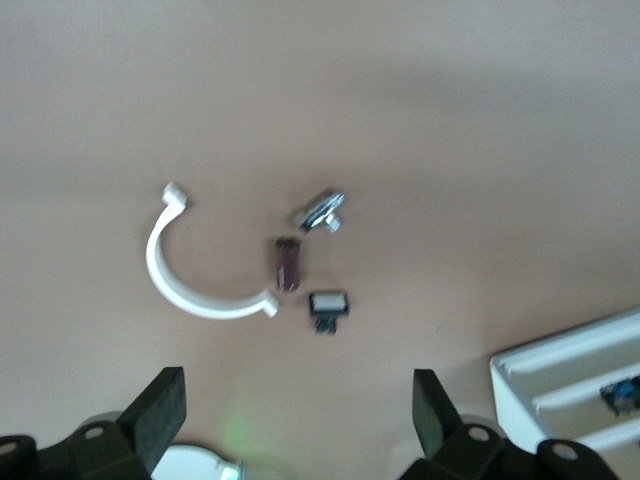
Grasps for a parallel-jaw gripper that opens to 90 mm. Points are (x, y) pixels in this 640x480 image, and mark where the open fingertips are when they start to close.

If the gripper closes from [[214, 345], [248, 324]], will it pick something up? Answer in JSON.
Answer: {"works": false, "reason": "misses"}

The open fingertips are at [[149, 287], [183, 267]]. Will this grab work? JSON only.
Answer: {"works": true}

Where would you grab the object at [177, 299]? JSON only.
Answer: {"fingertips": [[154, 296], [190, 270]]}

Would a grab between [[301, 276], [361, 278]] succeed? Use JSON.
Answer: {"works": false, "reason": "misses"}

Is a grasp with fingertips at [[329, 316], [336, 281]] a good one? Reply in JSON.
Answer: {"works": true}

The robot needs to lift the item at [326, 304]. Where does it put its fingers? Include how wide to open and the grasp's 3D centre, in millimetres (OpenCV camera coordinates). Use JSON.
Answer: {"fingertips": [[301, 302], [352, 295]], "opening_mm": 68, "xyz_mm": [5, 72, 508]}

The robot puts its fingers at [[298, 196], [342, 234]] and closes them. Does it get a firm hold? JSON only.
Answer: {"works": true}

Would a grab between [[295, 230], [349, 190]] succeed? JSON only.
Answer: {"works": true}

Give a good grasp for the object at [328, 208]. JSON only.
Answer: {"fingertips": [[310, 196], [338, 232]]}

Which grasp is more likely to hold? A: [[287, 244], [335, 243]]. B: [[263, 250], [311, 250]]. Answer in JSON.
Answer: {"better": "B", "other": "finger_hits_object"}

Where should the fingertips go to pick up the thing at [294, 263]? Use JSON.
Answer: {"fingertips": [[268, 261], [307, 260]]}

